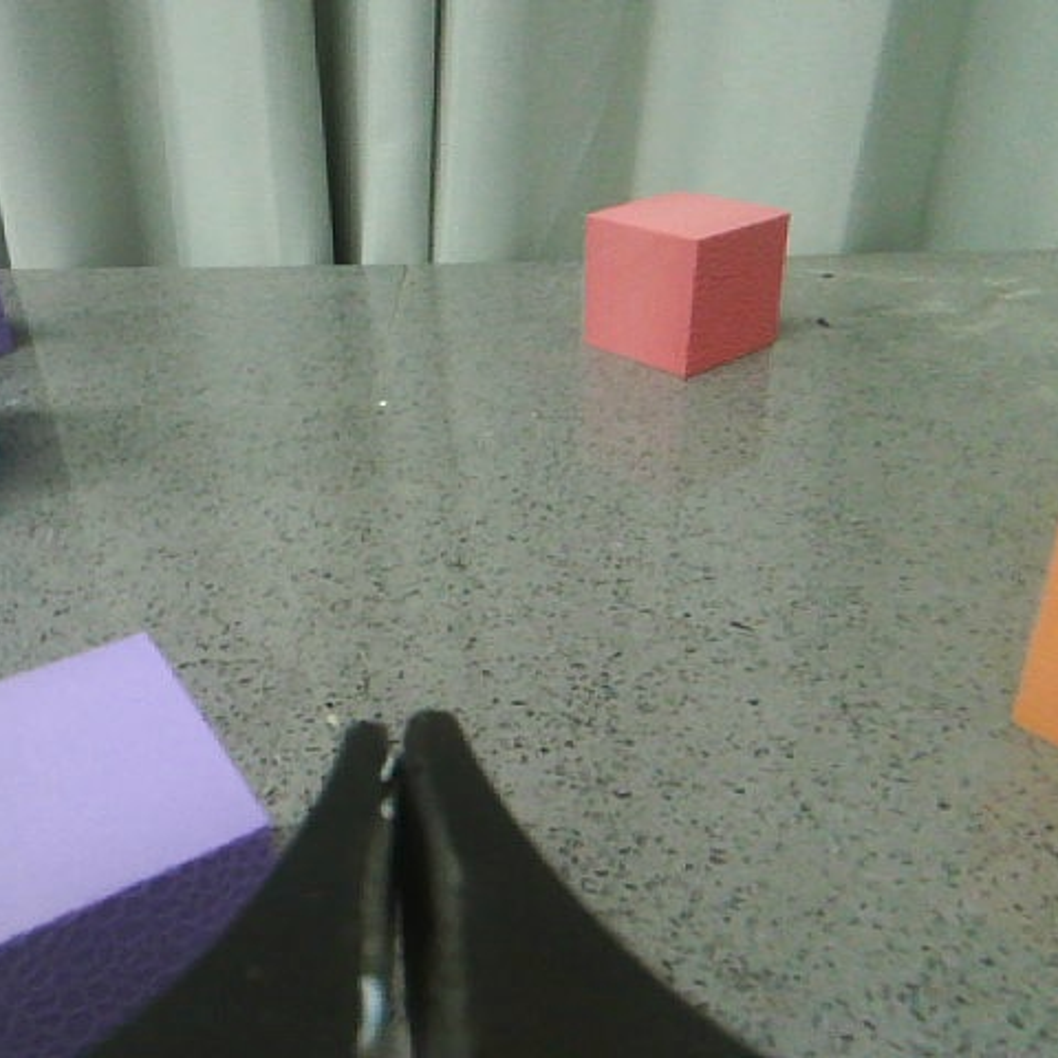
Q: If objects in the photo were listed from top to bottom, which of the light purple cube seen at (x=36, y=843) or the red cube seen at (x=682, y=265) would come later? Answer in JSON.
A: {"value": "the light purple cube"}
Q: In the camera view, does sliding the light purple cube seen at (x=36, y=843) toward the red cube seen at (x=682, y=265) mean moving it left or right? Answer in JSON.
A: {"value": "right"}
Q: If a loop walks image rows from top to bottom, which of the red cube seen at (x=682, y=265) or the light purple cube seen at (x=36, y=843) does it hit first? Answer in JSON.
A: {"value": "the red cube"}
Q: Is this statement false or true: the red cube seen at (x=682, y=265) is not to the right of the light purple cube seen at (x=36, y=843)? Answer in JSON.
A: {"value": "false"}
